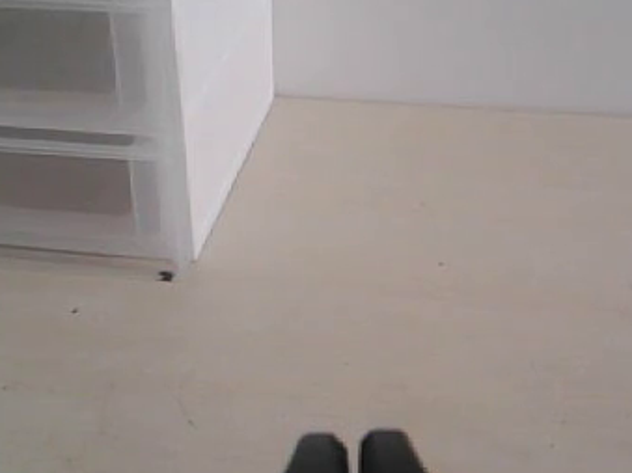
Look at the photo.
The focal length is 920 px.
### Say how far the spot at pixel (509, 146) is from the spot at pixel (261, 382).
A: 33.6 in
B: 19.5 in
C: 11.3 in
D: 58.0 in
C

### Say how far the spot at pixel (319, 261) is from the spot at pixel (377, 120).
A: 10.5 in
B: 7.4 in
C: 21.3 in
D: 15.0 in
B

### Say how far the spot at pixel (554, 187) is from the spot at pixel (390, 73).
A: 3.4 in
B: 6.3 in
B

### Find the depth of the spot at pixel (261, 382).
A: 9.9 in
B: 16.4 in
B

